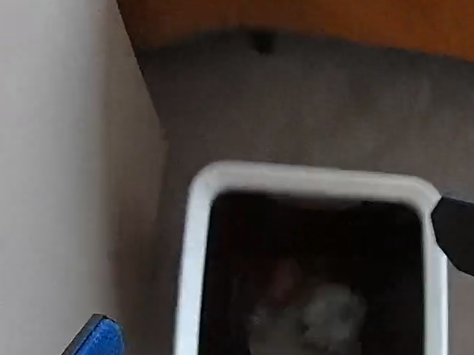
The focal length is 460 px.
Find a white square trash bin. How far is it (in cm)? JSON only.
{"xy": [374, 225], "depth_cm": 44.4}
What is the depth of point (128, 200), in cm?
42.7
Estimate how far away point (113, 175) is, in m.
0.38
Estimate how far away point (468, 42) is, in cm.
57.5
